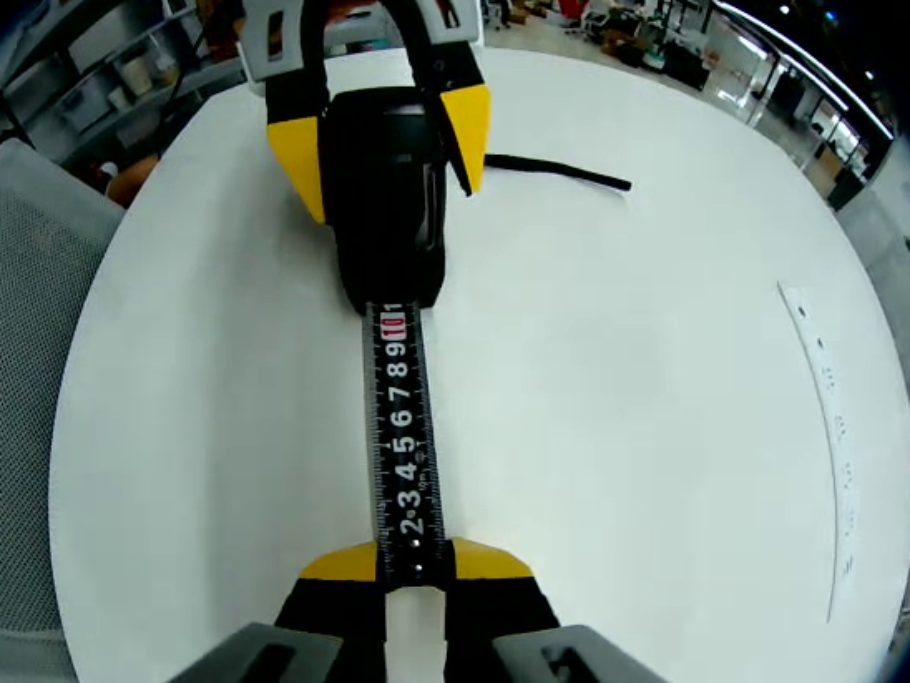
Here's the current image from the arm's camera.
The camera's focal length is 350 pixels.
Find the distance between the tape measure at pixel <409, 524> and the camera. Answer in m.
0.115 m.
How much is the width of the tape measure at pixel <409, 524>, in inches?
0.9 in.
